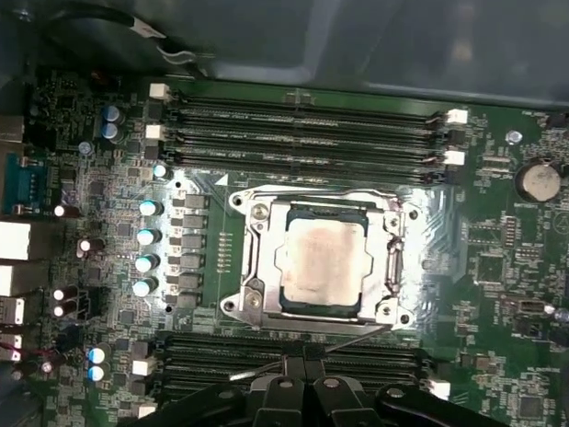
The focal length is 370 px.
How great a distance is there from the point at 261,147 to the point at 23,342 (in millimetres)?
156

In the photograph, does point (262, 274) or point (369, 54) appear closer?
point (369, 54)

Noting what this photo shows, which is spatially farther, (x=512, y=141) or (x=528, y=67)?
(x=512, y=141)

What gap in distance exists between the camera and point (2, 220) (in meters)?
0.165

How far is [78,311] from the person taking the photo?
0.182 meters

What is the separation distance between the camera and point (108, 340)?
193 mm

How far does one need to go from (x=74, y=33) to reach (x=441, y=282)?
0.707 feet

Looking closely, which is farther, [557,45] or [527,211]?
[527,211]

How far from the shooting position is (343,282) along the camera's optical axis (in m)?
0.190

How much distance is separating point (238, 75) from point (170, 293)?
0.122m

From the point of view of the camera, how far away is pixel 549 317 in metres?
0.201

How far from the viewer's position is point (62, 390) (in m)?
0.192

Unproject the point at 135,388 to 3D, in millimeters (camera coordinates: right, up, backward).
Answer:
(-73, -86, -175)

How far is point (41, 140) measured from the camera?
0.182 m

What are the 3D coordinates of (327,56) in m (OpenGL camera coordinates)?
(0.020, 0.071, -0.165)

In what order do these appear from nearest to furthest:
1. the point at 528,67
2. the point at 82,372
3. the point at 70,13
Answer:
the point at 70,13, the point at 528,67, the point at 82,372

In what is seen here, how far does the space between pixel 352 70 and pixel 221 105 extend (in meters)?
0.070

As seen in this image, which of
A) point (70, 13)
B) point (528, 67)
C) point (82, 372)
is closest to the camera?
point (70, 13)

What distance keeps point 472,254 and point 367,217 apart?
0.212 feet

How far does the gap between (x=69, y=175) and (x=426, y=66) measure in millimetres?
188

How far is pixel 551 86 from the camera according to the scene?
0.177m

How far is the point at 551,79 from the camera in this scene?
16.9 cm

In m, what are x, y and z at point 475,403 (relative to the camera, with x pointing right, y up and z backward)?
(0.106, -0.106, -0.200)
